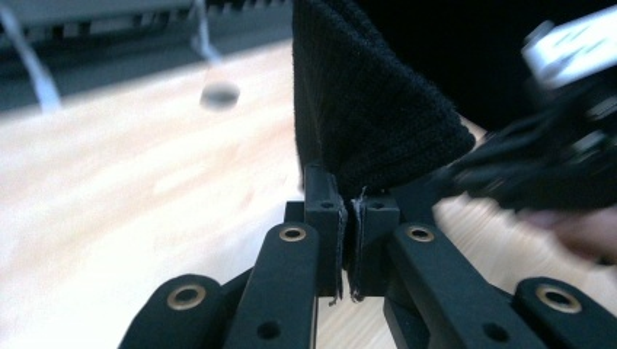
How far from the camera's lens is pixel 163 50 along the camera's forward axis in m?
1.844

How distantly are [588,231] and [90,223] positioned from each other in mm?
368

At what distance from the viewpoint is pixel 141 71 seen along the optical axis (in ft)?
5.431

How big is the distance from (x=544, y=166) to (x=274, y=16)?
2543 millimetres

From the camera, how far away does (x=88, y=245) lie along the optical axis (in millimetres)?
258

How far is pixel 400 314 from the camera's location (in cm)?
7.1

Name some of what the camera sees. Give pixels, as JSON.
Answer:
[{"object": "ribbed fabric", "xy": [364, 109]}]

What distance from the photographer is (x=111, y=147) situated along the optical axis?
0.336 m

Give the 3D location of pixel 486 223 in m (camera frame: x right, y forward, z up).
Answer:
(0.184, 0.324, -0.050)

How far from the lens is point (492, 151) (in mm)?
209

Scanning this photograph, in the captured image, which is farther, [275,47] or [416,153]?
[275,47]

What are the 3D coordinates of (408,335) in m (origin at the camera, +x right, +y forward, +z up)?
(0.021, 0.066, -0.034)

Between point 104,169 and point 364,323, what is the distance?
0.935ft

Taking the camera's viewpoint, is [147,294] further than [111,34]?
No

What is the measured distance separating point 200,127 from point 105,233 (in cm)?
16.0

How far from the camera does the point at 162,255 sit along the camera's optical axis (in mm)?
259

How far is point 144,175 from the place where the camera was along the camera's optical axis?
0.315 metres

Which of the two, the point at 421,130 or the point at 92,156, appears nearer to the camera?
the point at 421,130
